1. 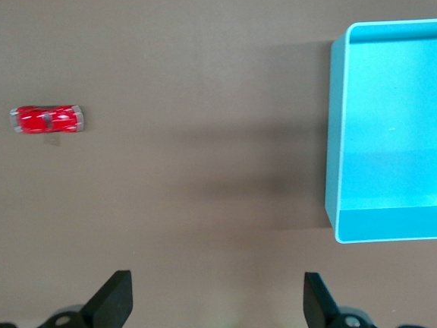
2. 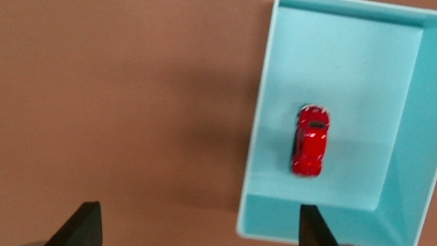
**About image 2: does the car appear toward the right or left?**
right

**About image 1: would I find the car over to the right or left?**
left

